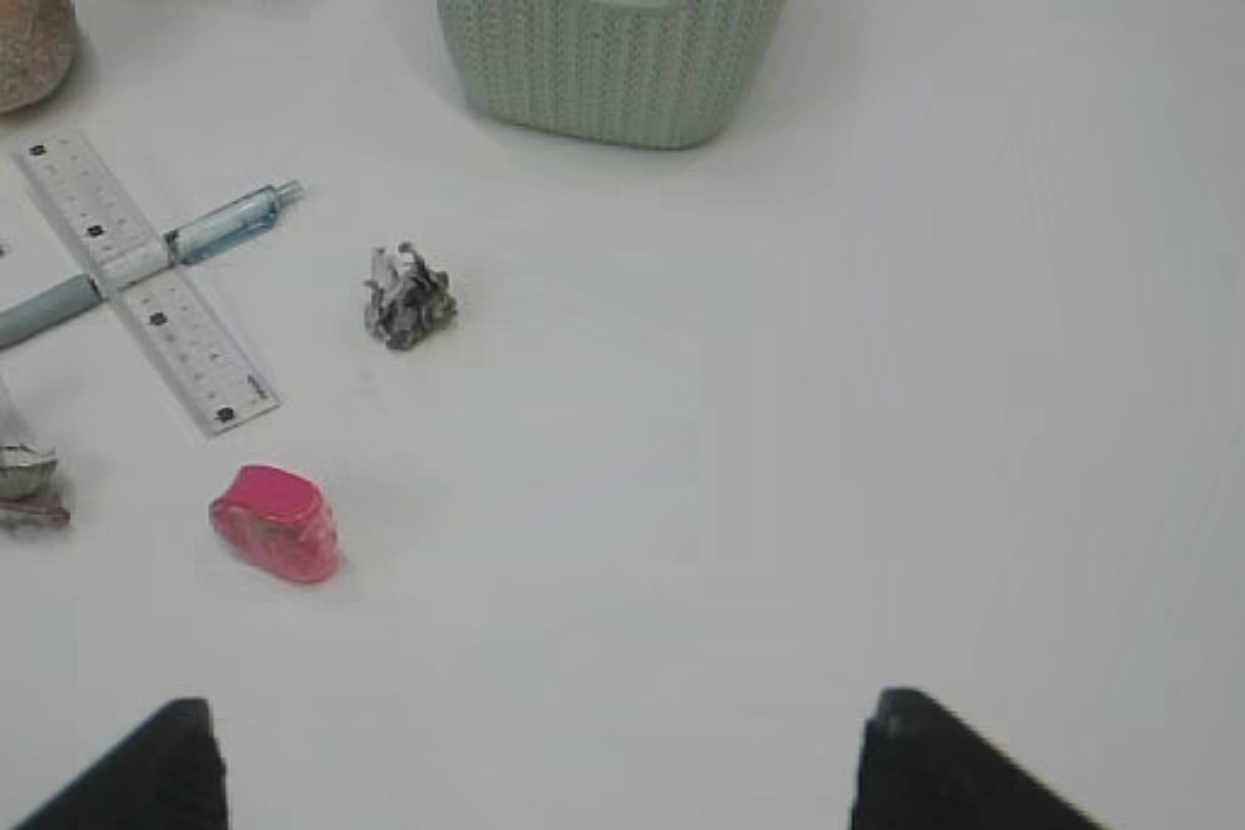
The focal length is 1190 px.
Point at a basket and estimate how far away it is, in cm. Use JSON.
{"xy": [605, 37], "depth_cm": 47.4}
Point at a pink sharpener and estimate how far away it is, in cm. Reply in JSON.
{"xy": [273, 520], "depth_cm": 36.1}
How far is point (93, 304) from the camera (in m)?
0.45
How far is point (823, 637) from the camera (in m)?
0.38
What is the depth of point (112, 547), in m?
0.39
